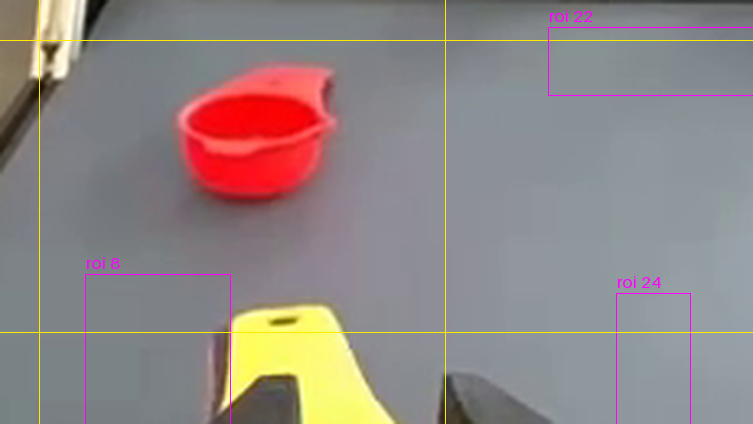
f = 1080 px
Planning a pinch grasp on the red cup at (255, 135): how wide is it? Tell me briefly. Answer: The breadth of the red cup at (255, 135) is about 64 mm.
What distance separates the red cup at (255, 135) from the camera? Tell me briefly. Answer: The distance between the lens and the red cup at (255, 135) is 470 mm.
